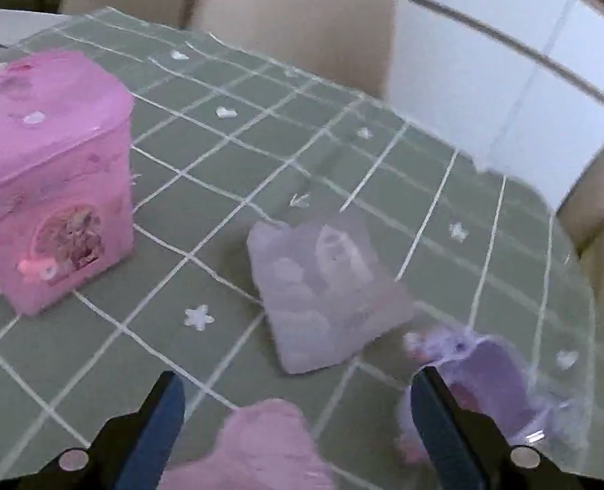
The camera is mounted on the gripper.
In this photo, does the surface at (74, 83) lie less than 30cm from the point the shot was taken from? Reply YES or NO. YES
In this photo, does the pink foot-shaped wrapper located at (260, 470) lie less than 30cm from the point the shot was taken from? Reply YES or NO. YES
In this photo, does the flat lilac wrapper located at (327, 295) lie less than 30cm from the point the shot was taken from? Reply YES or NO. YES
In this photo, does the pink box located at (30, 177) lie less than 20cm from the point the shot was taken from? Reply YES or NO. YES
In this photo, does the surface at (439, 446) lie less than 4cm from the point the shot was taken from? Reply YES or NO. NO
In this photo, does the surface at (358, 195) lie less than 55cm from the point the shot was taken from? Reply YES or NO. YES
